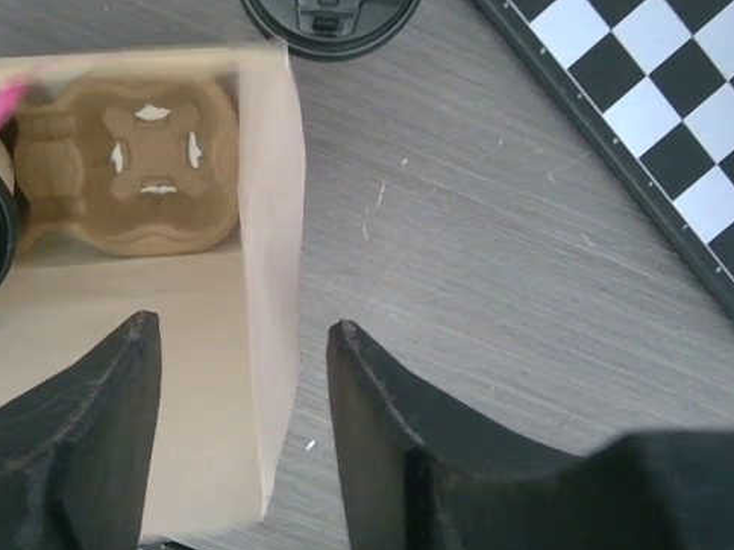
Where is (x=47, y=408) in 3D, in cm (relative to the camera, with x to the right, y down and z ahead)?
(-4.3, 1.8, 8.4)

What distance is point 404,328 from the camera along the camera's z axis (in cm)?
44.1

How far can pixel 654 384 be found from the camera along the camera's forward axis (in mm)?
480

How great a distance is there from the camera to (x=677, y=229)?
1.457ft

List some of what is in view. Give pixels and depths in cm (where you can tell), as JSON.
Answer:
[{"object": "open paper bag", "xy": [270, 226]}, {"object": "checkerboard", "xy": [728, 75], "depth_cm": 43.5}, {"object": "cardboard carrier", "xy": [144, 165]}, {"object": "table", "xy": [470, 256], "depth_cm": 44.2}]

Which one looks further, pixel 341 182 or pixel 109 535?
pixel 341 182

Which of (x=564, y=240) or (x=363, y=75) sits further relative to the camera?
(x=564, y=240)

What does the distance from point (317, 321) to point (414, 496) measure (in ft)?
1.192

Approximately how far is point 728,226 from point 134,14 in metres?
0.393

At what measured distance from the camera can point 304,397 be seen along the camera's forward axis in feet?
1.422

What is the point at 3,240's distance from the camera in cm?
26.4

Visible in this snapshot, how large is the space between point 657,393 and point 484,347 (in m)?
0.124

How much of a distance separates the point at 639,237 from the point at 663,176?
0.044 meters

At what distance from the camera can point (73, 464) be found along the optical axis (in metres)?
0.070

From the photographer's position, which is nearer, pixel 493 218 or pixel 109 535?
pixel 109 535

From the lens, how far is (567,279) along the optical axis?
45.7 cm

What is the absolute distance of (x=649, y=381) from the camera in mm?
479

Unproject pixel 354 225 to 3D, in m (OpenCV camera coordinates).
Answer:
(-0.010, -0.032, 0.425)
